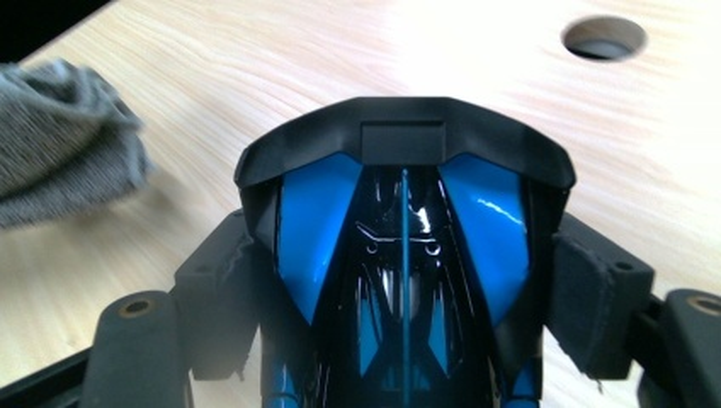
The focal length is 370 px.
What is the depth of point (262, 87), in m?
0.31
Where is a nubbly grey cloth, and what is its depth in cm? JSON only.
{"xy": [73, 158], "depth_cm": 20.1}
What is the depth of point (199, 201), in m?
0.26
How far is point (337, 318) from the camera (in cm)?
7.4
